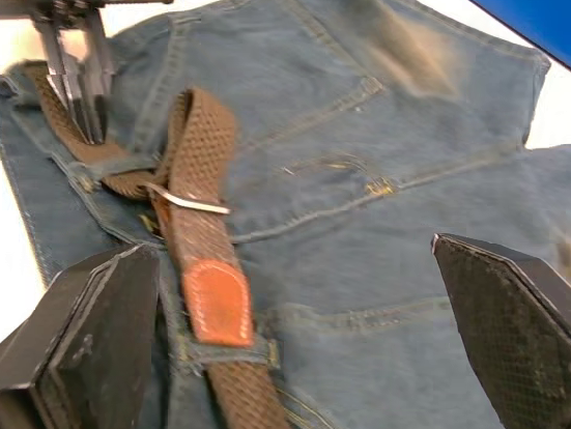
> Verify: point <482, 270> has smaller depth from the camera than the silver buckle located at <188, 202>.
Yes
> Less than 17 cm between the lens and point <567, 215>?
No
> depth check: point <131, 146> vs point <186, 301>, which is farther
point <131, 146>
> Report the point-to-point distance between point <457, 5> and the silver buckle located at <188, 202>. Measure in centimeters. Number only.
37.1
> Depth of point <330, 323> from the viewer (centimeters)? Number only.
21.2
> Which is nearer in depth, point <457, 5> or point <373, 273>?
point <373, 273>
